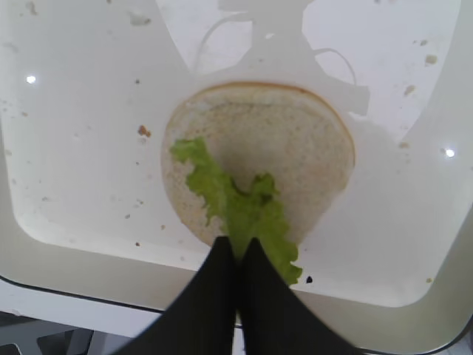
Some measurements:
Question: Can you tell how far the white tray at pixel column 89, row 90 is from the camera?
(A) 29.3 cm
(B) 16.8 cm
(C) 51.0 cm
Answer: (B) 16.8 cm

